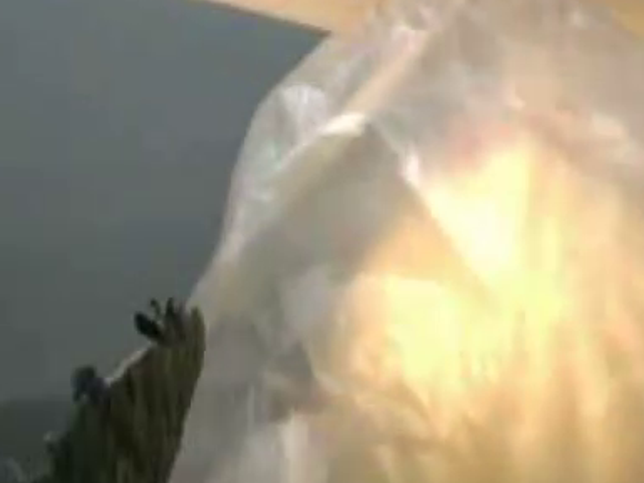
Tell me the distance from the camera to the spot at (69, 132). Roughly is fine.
approx. 11 inches
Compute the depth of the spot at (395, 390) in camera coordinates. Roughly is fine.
approx. 5 inches
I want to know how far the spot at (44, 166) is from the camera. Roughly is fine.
approx. 11 inches
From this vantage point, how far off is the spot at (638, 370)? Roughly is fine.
approx. 5 inches
